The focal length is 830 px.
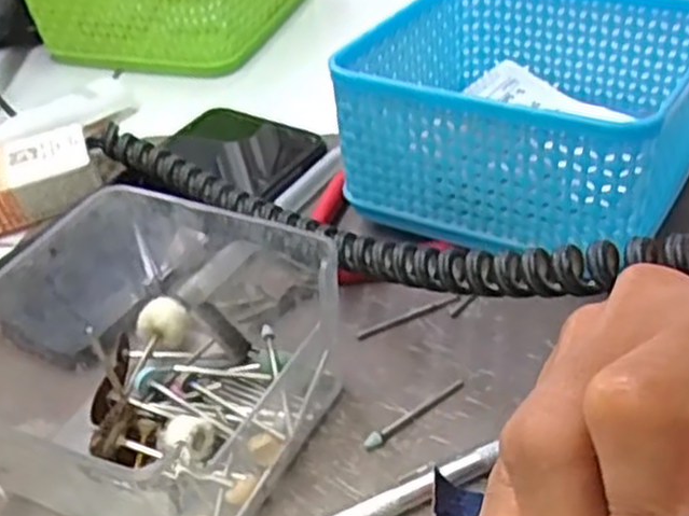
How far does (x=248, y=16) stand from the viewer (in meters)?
0.493

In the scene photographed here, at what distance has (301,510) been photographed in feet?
0.845

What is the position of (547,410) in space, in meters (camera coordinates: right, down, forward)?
(0.038, 0.029, 0.149)

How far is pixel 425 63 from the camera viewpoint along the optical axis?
15.32 inches

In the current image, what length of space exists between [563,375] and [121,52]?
404mm

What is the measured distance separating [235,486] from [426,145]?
140mm

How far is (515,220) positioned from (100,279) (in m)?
0.151

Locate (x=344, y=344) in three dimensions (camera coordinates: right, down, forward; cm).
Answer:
(0.1, 3.3, 31.0)

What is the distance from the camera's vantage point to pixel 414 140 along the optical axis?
0.312 m

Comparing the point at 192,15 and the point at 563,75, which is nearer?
the point at 563,75

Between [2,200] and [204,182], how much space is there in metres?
0.092

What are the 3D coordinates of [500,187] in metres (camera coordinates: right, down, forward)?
(0.058, -0.026, 0.302)

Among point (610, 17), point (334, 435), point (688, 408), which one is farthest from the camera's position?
point (610, 17)

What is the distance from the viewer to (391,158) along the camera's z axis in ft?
1.061

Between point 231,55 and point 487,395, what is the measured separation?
28.4 centimetres

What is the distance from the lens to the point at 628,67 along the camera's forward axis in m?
0.380

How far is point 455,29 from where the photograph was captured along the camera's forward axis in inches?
15.96

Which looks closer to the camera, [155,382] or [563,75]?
[155,382]

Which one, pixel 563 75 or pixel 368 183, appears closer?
pixel 368 183

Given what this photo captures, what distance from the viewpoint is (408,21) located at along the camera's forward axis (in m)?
0.366

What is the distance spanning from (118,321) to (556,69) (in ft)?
0.769

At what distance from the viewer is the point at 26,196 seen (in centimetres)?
39.0

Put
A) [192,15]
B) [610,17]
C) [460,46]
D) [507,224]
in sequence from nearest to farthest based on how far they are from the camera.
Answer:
[507,224], [610,17], [460,46], [192,15]
